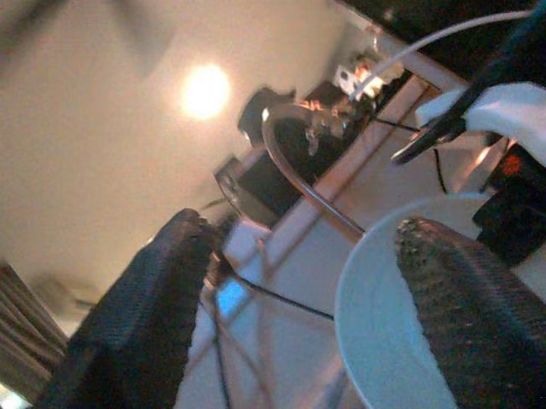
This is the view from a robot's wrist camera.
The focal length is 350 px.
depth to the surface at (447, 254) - 81 millimetres
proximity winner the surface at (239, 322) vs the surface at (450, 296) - The surface at (450, 296)
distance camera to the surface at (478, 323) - 69 millimetres
